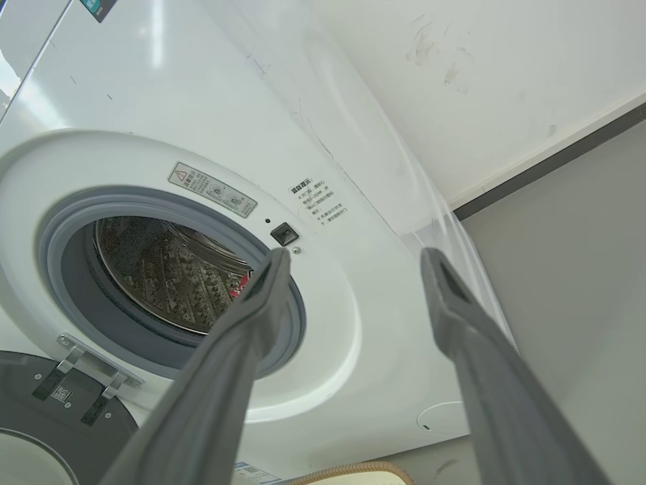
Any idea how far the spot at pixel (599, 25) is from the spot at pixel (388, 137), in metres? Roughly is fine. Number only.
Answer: 0.56
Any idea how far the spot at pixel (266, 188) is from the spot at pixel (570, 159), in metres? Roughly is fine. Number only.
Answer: 0.88
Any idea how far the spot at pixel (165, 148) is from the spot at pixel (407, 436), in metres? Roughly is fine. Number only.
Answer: 0.55
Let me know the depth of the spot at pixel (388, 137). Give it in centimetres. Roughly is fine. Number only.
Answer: 59
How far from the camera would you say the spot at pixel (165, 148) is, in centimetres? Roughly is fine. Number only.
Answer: 31
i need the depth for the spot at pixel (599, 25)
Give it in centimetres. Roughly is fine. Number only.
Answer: 64
